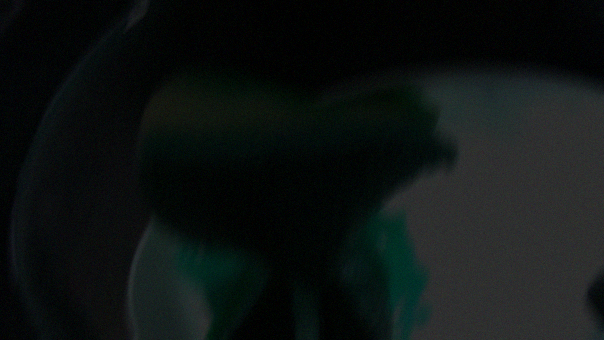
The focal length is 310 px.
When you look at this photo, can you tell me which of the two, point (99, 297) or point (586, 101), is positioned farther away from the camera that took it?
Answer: point (99, 297)
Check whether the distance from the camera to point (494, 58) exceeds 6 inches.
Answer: no
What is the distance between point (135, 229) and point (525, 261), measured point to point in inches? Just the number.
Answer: 5.4
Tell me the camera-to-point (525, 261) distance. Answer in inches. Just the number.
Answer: 4.3
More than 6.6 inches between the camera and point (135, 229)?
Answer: no
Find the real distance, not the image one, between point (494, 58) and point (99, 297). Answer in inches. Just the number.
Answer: 6.1
